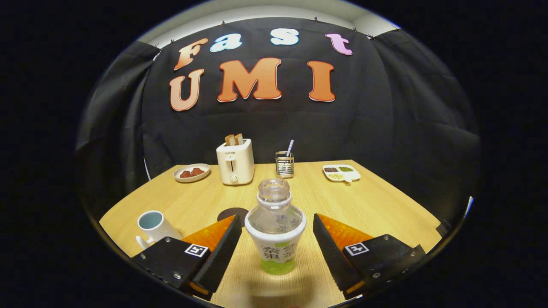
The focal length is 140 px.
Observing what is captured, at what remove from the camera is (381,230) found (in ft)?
0.737

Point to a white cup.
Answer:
[152, 226]

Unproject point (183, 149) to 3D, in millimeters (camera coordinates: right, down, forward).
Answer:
(-651, -83, 807)

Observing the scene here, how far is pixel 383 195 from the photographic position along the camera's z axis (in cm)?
36.3

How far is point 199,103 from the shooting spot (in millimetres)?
690

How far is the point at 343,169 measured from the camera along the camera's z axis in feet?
1.952

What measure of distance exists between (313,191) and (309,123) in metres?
0.437

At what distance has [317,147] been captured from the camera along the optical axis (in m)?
0.766

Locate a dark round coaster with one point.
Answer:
(226,215)

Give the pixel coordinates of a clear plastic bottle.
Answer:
(275, 228)

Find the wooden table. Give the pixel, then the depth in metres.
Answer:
(376, 205), 0.324 metres

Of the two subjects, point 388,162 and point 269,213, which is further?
point 388,162

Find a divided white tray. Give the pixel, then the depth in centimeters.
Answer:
[341,172], 56.0 centimeters

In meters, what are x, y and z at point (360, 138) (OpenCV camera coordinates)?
(0.496, -0.147, 0.736)

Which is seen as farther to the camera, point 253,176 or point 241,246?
point 253,176

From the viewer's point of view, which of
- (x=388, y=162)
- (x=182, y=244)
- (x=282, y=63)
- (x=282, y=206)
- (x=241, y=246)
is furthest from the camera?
(x=388, y=162)

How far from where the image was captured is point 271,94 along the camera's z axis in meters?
0.663

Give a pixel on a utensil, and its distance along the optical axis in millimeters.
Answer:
(285, 164), 615 millimeters

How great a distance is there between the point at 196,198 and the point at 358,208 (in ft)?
1.741

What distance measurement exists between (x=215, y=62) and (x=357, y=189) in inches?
41.84

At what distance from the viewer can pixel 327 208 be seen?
36.1cm

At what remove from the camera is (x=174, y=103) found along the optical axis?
690 millimetres

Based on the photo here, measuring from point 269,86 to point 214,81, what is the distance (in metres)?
0.336
